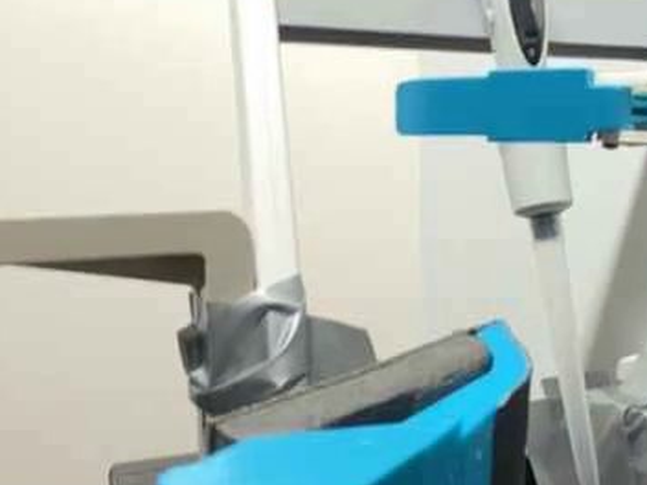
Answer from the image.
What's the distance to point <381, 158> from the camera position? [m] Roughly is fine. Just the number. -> 1.14
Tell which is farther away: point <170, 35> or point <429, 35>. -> point <170, 35>
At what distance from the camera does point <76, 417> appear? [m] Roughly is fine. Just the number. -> 1.08
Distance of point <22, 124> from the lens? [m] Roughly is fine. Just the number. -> 1.02
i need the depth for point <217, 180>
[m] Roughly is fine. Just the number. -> 1.08
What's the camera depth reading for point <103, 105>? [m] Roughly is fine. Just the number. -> 1.04
